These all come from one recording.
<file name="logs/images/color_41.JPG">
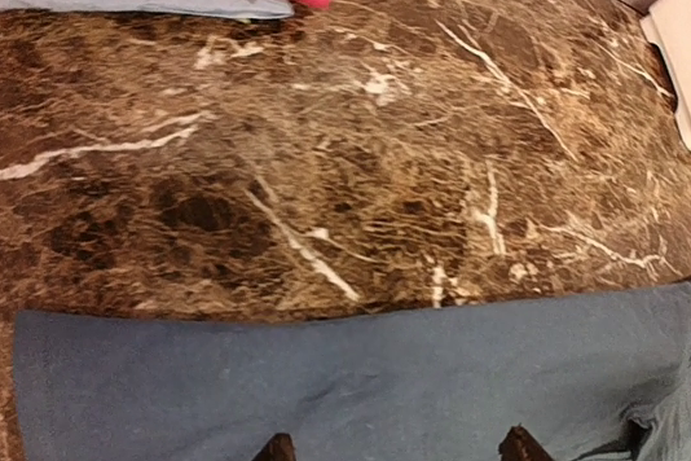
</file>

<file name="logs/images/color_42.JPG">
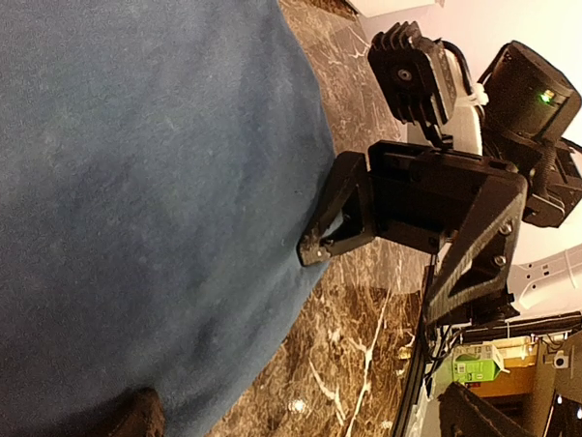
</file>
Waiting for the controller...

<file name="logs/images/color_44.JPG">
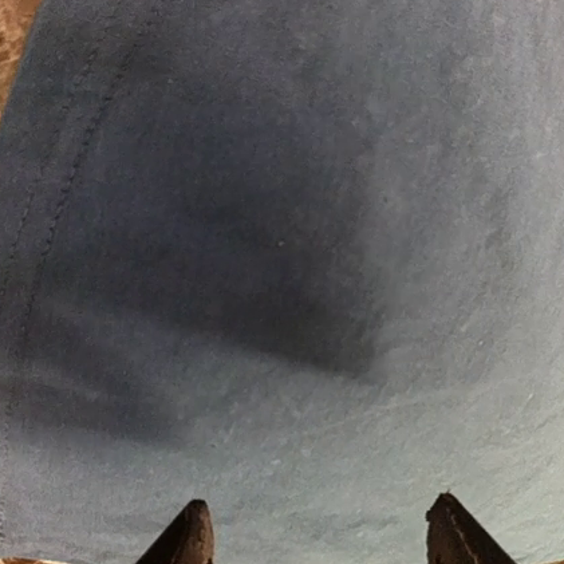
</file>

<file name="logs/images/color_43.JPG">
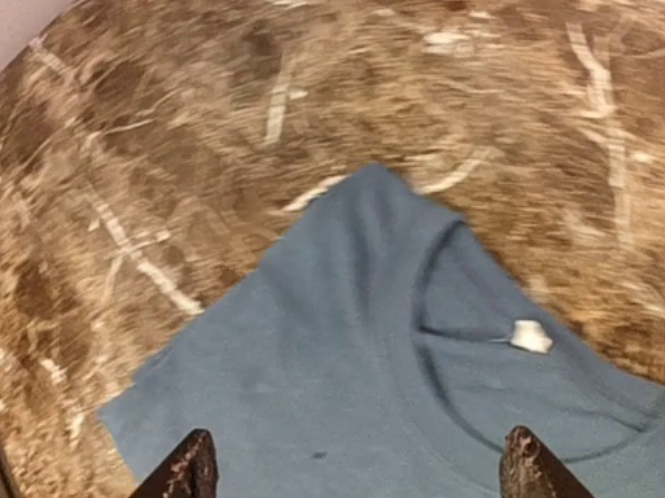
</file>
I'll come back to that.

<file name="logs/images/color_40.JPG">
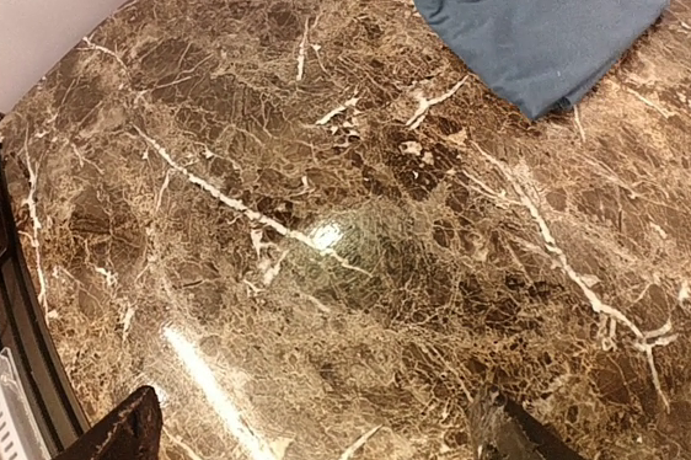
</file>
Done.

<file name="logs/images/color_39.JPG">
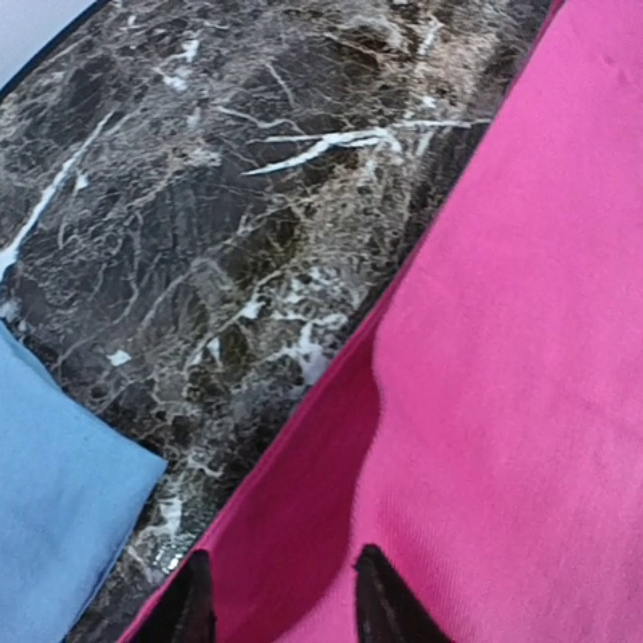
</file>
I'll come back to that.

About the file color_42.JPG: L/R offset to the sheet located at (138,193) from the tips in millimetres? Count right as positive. -52
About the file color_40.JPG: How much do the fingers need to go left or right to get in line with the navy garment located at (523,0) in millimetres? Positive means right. 181
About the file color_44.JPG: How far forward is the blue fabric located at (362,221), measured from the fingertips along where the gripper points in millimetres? 34
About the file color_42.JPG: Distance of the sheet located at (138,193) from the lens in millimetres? 98
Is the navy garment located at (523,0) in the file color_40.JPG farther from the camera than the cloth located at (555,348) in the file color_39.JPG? yes
